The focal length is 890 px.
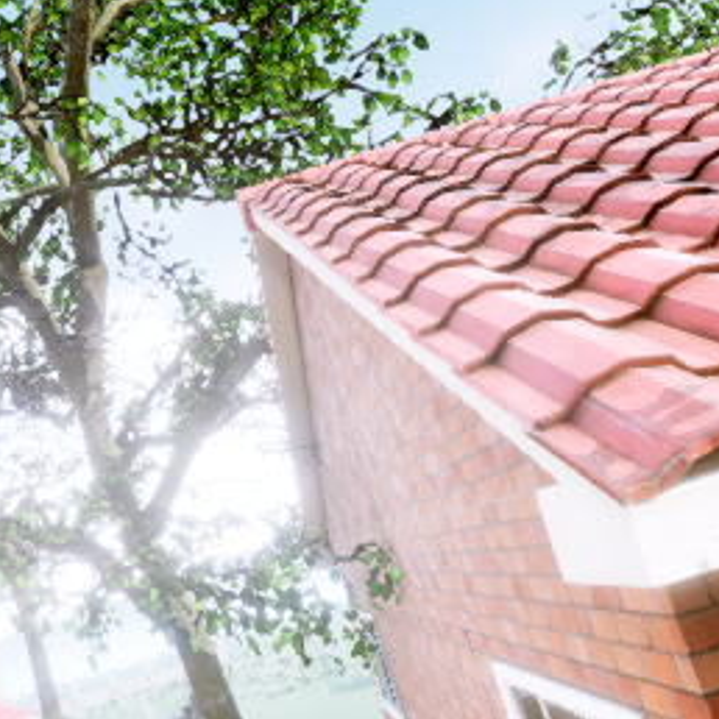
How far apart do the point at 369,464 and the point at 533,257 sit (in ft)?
12.1

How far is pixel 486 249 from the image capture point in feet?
15.0

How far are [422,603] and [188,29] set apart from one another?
7024 mm

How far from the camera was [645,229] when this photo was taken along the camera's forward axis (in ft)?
14.1

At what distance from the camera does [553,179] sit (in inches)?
205

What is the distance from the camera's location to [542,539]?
3.85 m

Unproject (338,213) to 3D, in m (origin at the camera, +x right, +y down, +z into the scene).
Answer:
(-0.16, -0.86, 5.71)

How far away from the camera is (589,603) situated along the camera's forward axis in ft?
11.5

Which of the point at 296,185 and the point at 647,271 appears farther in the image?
the point at 296,185

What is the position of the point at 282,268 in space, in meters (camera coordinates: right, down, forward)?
(-0.78, -0.82, 8.79)

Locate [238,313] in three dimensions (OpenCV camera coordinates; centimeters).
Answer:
(-218, -73, 1571)

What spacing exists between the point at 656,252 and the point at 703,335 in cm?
74

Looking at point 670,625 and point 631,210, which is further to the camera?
point 631,210

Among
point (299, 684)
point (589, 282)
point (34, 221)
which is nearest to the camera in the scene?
point (589, 282)

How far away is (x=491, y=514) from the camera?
14.6 feet

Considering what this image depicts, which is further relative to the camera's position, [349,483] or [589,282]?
[349,483]

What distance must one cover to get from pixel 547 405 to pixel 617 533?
512 millimetres

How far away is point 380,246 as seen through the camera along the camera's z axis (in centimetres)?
469

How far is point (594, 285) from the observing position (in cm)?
364

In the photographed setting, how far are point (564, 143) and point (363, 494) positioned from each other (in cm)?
355

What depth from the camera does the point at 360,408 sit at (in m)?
7.18

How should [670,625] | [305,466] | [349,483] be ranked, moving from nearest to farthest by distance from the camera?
[670,625], [349,483], [305,466]

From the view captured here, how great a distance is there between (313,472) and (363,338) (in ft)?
17.4
